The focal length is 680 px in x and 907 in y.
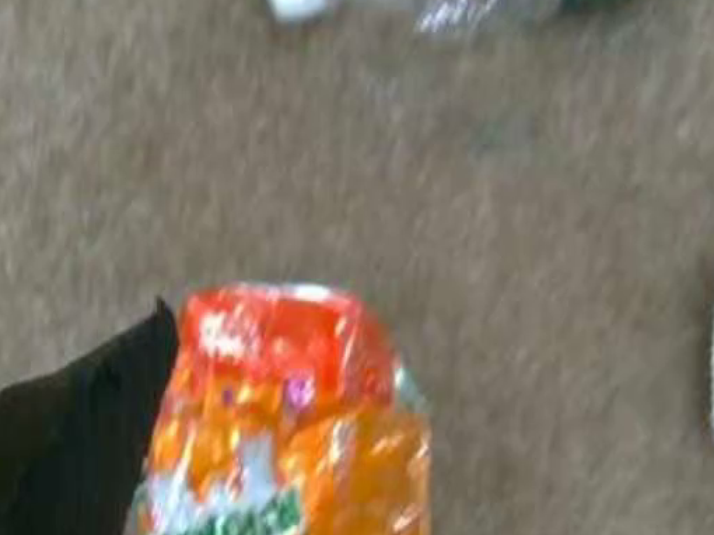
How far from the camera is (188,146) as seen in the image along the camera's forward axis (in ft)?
0.56

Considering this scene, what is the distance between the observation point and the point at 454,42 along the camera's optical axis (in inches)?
6.50

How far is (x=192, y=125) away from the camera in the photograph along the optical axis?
0.17m

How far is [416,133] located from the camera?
6.40 inches

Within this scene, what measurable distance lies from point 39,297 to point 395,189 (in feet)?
0.29

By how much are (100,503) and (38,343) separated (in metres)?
0.08

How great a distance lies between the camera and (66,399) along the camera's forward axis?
0.09 m

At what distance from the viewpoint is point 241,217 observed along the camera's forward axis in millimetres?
166

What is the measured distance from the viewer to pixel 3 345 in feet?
0.55

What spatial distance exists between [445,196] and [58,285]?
0.312ft

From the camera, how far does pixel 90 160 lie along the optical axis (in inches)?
6.89

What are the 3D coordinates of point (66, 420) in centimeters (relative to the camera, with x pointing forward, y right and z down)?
(9.2, -3.8, 1.5)

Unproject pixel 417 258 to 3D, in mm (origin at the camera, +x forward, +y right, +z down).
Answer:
(157, 14, -1)

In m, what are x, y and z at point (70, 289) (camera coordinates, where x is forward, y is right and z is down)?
(0.169, -0.069, 0.004)

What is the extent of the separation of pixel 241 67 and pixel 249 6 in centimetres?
1.3

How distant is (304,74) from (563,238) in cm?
6.9

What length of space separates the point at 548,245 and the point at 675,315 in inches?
1.18

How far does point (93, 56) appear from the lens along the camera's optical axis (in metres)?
0.18
